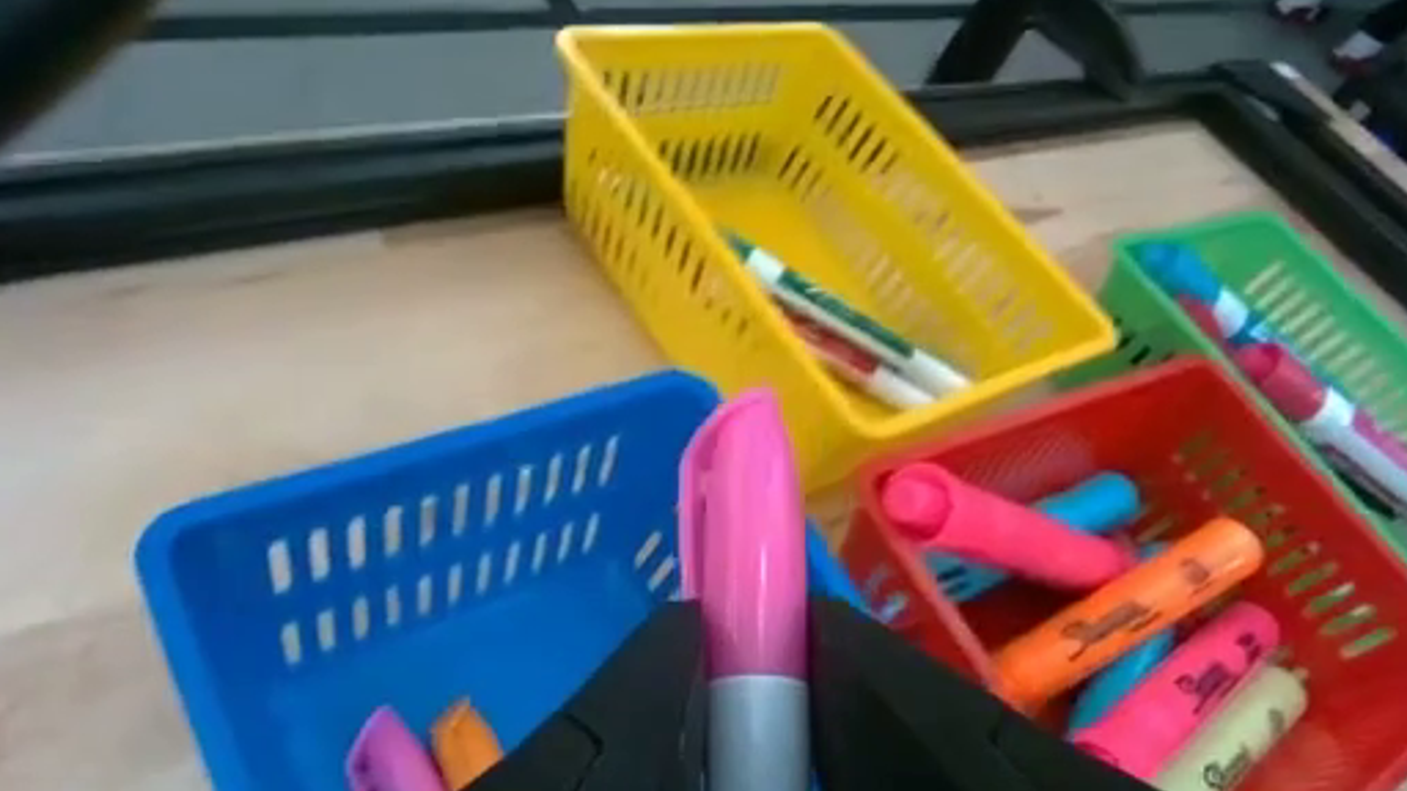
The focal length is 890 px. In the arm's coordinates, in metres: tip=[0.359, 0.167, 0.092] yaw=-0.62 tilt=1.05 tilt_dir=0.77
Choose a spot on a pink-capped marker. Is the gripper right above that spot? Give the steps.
Pink-capped marker: at (746, 633)
Where the gripper would land: (761, 644)
Offset right in the image ≈ -0.006 m
Offset up in the image ≈ -0.004 m
Image right, in the arm's axes = (cos(yaw), sin(yaw)) = (cos(-0.62), sin(-0.62)) = (0.814, -0.581)
Image up, in the arm's axes = (-sin(yaw), cos(yaw)) = (0.581, 0.814)
Move = offset right · image right + offset up · image up = -0.006 · (0.814, -0.581) + (-0.004) · (0.581, 0.814) = (-0.007, 0.000) m
Target = tip + move = (0.359, 0.167) + (-0.007, 0.000) = (0.352, 0.167) m
Distance to move = √((-0.007)² + 0.000²) = 0.007 m
Lined up (within 0.02 m)? 0.007 < 0.02, so yes
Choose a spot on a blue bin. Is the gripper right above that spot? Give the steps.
Blue bin: at (388, 580)
Where the gripper would land: (761, 644)
Offset right in the image ≈ -0.050 m
Offset up in the image ≈ 0.044 m
Image right, in the arm's axes = (cos(yaw), sin(yaw)) = (cos(-0.62), sin(-0.62)) = (0.814, -0.581)
Image up, in the arm's axes = (-sin(yaw), cos(yaw)) = (0.581, 0.814)
Move = offset right · image right + offset up · image up = -0.050 · (0.814, -0.581) + 0.044 · (0.581, 0.814) = (-0.015, 0.065) m
Target = tip + move = (0.359, 0.167) + (-0.015, 0.065) = (0.344, 0.232) m
Distance to move = √((-0.015)² + 0.065²) = 0.067 m
Lined up (within 0.02 m)? 0.067 ≥ 0.02, so no
